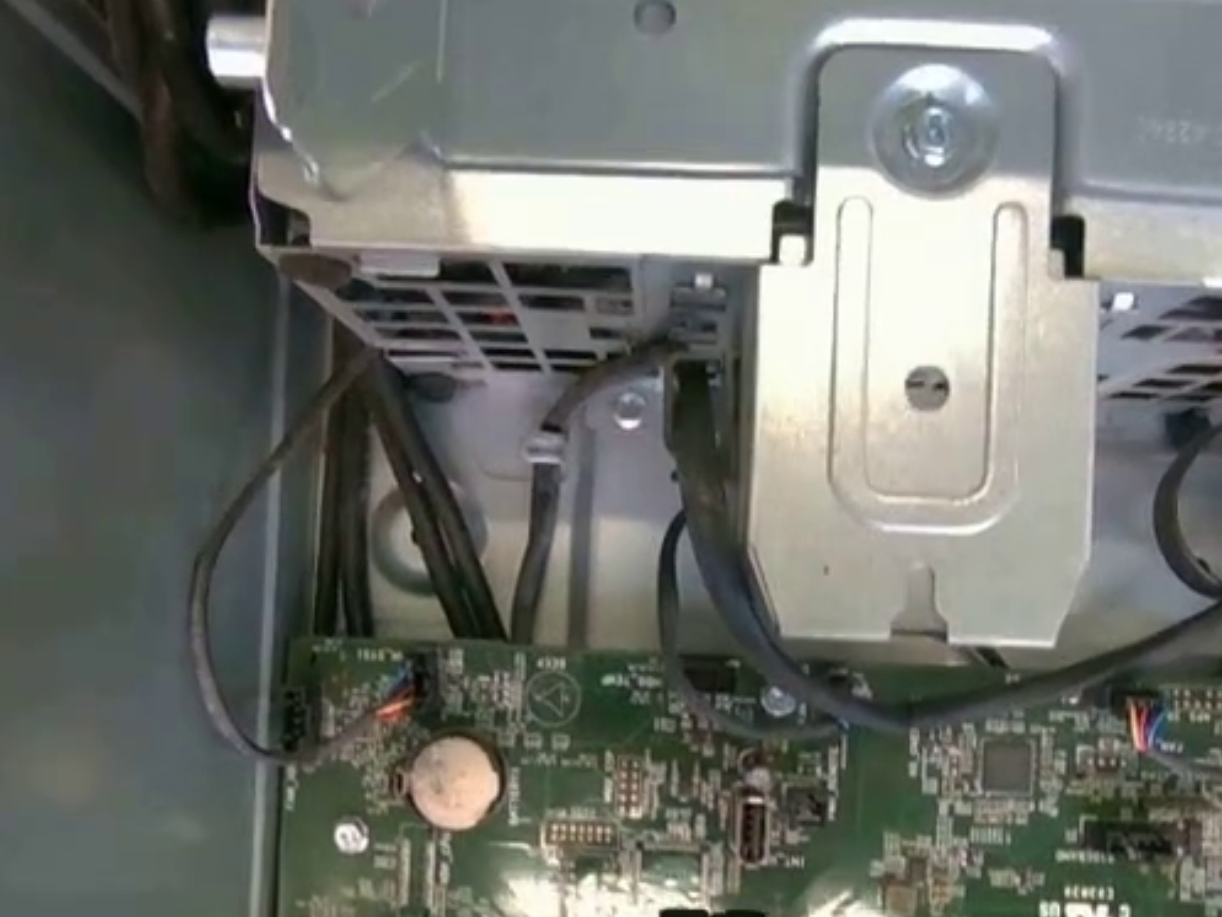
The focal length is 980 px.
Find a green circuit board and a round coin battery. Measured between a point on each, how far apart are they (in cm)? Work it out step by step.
Green circuit board: at (1043, 802), depth: about 21.7 cm
Round coin battery: at (456, 775), depth: about 21.2 cm
Gap in the image plane: about 13.0 cm
Depth gap = 21.7 - 21.2 = 0.5 cm
Straight-line distance = sqrt(gap in the image plane^2 + depth gap^2) = sqrt(13.0^2 + 0.5^2) = 13.0 cm
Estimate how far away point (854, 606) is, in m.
0.137
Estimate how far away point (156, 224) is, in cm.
15.7
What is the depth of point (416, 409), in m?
0.236
